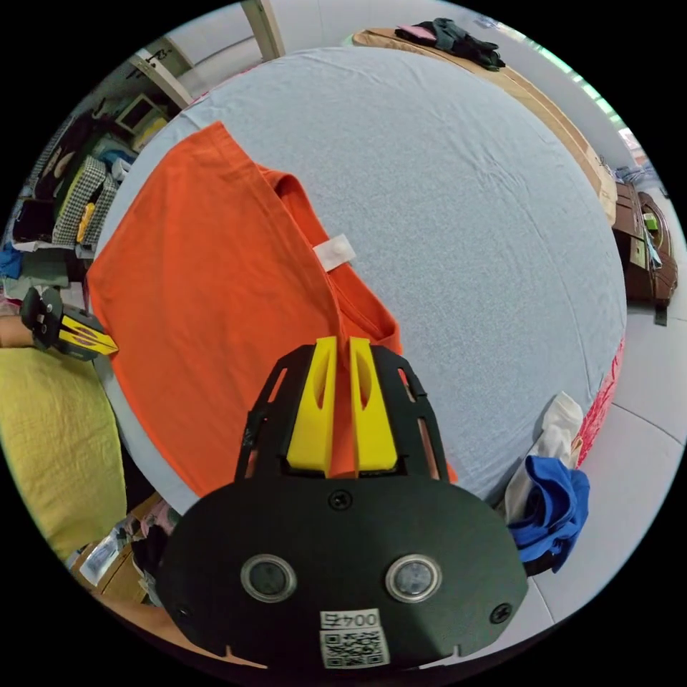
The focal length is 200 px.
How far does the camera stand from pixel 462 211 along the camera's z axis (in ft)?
0.671

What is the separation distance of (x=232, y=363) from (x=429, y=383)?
0.858 feet

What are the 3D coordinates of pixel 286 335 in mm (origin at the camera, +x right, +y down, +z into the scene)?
(-68, -17, 230)

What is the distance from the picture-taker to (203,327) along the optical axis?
0.232 m

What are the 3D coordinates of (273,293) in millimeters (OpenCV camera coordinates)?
(-83, -67, 222)

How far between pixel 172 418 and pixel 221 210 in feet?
1.133

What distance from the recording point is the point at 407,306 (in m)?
0.230

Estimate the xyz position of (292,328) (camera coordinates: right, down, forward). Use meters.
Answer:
(-0.061, -0.026, 0.229)

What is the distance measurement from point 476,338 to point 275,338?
0.862 feet

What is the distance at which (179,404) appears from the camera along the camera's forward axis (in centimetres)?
25.7

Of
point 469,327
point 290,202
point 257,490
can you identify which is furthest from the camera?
point 469,327

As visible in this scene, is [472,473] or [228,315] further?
[472,473]

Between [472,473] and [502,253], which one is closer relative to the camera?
[502,253]

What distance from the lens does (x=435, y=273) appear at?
222 mm

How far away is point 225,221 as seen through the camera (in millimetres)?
205

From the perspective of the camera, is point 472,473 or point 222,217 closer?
point 222,217

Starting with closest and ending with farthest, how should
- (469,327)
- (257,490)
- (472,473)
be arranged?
(257,490) < (469,327) < (472,473)

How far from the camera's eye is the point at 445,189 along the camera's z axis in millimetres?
199

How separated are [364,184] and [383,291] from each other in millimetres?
145

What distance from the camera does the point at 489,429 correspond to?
10.15 inches

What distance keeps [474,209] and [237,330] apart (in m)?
0.363

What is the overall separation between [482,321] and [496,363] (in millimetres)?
68

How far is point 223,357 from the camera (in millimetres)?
239
